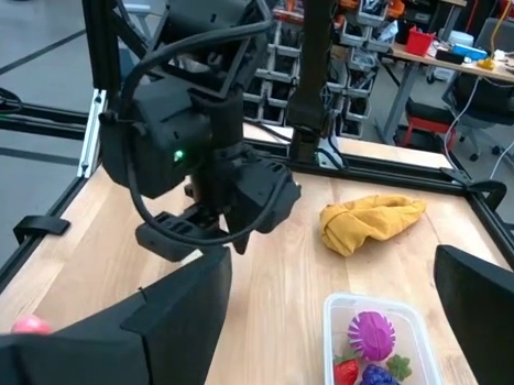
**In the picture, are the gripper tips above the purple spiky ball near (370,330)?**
yes

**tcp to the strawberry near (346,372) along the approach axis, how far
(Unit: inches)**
7.5 in

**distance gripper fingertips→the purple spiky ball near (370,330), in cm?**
32.9 cm

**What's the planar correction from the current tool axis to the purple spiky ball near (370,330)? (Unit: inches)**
right: 2.8 in, then down: 8.8 in

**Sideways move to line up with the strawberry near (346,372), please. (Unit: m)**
right: 0.041 m

